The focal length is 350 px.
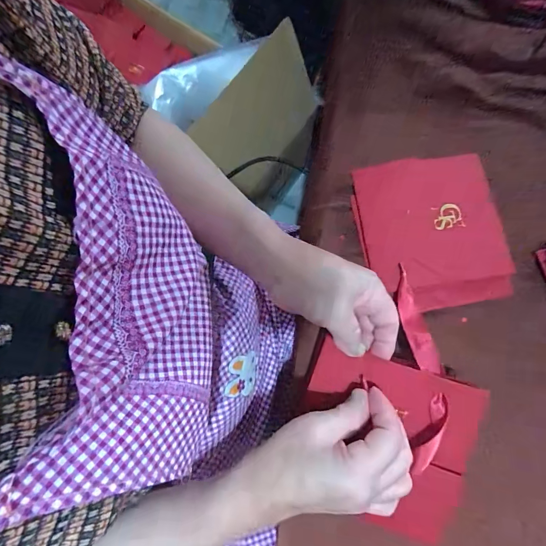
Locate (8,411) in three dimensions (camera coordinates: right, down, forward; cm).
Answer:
(-11.6, 6.1, 15.2)

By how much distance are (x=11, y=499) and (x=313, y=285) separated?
0.20m

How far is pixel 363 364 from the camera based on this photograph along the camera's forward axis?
293 millimetres

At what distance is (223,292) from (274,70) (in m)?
0.55

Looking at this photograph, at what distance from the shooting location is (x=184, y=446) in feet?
0.76

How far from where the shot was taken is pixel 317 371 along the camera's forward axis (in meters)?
0.31

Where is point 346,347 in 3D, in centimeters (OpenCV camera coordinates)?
(6.1, 6.1, 28.6)

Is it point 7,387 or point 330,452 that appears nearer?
point 7,387

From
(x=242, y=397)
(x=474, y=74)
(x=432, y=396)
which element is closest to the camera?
(x=432, y=396)

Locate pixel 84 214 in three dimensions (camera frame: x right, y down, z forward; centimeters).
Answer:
(-9.2, -2.8, 16.9)

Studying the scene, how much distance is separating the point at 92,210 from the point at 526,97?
1.626 ft

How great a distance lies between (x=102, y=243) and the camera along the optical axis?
0.588ft

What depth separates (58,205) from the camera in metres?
0.17

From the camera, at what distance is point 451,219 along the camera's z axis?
0.36 meters

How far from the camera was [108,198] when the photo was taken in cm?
18.3

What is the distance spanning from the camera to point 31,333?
0.526 ft

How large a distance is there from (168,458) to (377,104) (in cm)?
42.6

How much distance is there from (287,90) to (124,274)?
0.66 meters

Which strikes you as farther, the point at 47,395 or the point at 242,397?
the point at 242,397

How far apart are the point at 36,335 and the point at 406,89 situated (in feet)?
1.47

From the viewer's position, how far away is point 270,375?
0.38 m

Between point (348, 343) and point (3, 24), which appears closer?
point (3, 24)

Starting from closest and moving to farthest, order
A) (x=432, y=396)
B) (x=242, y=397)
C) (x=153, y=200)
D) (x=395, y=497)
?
(x=153, y=200) → (x=395, y=497) → (x=432, y=396) → (x=242, y=397)
